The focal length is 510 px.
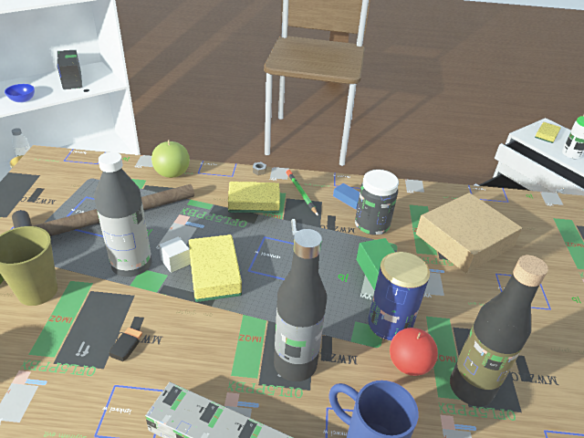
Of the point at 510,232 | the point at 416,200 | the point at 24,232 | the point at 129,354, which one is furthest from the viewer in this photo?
the point at 416,200

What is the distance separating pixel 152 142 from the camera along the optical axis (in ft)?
8.571

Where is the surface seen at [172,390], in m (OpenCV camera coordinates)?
(-0.146, 0.208, 0.623)

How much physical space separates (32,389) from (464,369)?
0.550m

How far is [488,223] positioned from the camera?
2.917ft

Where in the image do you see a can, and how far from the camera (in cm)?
[398,294], 67.4 cm

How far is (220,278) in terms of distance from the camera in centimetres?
77.2

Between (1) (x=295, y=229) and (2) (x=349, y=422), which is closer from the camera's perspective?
(2) (x=349, y=422)

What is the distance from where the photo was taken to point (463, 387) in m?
0.661

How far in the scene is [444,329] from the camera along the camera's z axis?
762 mm

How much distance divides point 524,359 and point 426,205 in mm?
353

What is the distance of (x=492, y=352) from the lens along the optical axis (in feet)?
1.965

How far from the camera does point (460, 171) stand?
256.5 centimetres

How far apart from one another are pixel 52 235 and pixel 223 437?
0.485 m

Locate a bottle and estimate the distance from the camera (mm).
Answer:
(300, 311), 592 mm

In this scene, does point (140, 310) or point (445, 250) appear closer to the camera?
point (140, 310)

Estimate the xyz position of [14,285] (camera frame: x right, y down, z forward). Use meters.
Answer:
(-0.390, 0.093, 0.718)

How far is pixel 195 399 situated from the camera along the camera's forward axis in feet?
2.019

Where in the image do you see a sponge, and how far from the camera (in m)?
[254,197], 0.936 m

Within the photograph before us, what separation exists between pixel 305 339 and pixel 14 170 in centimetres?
72.3
